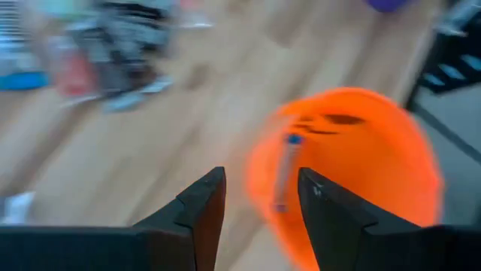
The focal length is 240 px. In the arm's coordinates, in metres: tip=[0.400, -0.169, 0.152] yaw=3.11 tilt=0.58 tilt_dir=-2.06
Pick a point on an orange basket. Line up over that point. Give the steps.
Orange basket: pixel (353, 165)
Spot straight below the gripper: (210, 179)
Gap right in the picture ≈ 0.142 m
Gap up in the picture ≈ 0.013 m
Picture right, in the arm's axes = (cos(yaw), sin(yaw)) = (cos(3.11), sin(3.11)) = (-1.000, 0.032)
Picture up, in the arm's axes = (-sin(yaw), cos(yaw)) = (-0.032, -1.000)
Move = gap right × picture right + gap up × picture up = 0.142 × (-1.000, 0.032) + 0.013 × (-0.032, -1.000) = (-0.142, -0.008) m
New position = tip + move = (0.400, -0.169) + (-0.142, -0.008) = (0.258, -0.177) m
Distance to move = √((-0.142)² + (-0.008)²) = 0.142 m
Lined up before moving (within 0.02 m)? 0.142 ≥ 0.02, so no
